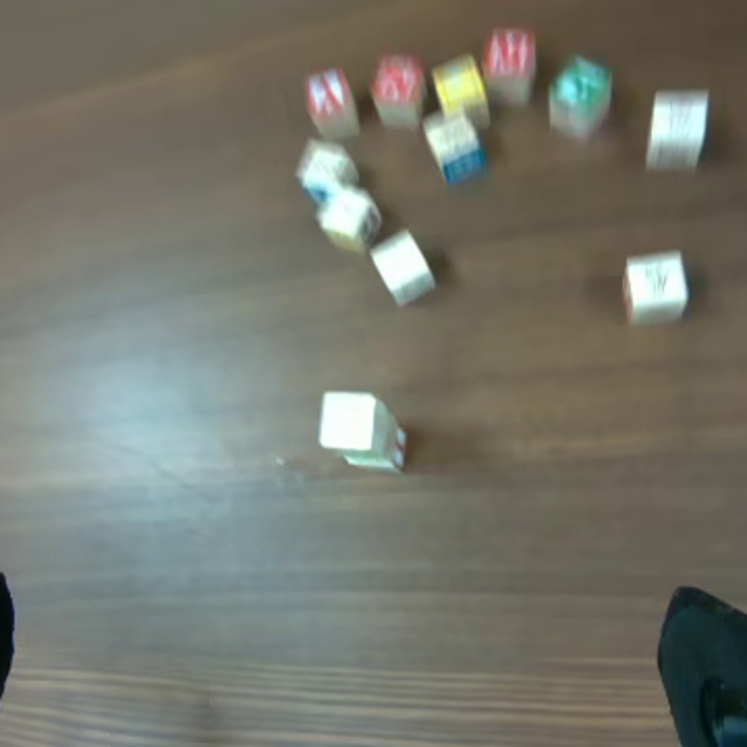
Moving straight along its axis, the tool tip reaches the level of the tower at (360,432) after 10.1 in.
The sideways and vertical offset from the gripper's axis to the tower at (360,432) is 0.5 in right and 4.6 in down.
